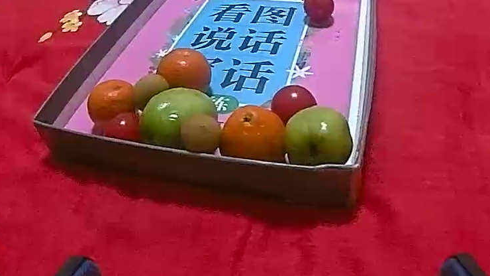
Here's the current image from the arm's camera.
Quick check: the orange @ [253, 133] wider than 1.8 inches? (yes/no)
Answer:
No.
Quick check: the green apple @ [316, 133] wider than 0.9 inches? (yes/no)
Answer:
Yes.
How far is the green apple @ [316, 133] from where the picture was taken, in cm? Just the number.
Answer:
21.7
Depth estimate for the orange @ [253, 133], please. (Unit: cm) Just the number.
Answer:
22.8
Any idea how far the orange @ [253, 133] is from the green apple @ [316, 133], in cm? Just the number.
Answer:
3.6
